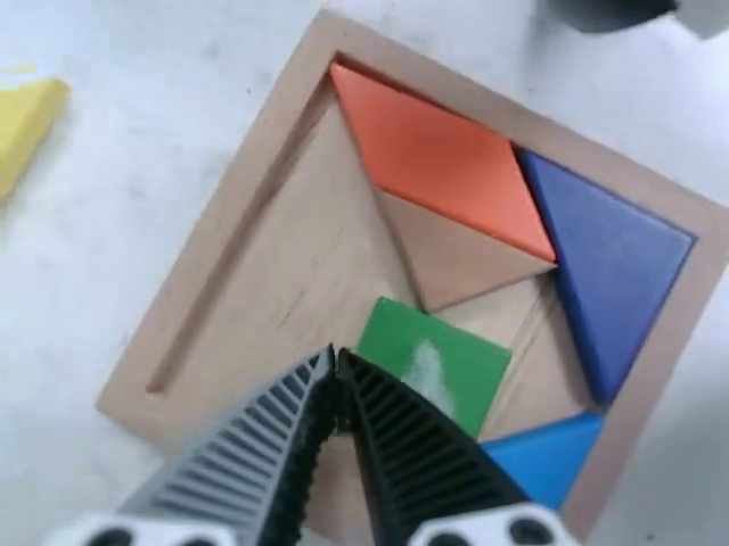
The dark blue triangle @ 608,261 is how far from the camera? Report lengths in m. 0.126 meters
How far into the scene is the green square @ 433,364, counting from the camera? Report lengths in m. 0.128 meters
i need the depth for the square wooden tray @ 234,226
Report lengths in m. 0.133 meters
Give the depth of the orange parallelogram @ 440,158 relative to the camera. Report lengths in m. 0.129 meters
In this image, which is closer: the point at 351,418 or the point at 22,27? the point at 351,418
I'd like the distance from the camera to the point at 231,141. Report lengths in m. 0.139 meters
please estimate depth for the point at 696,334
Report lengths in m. 0.130 meters
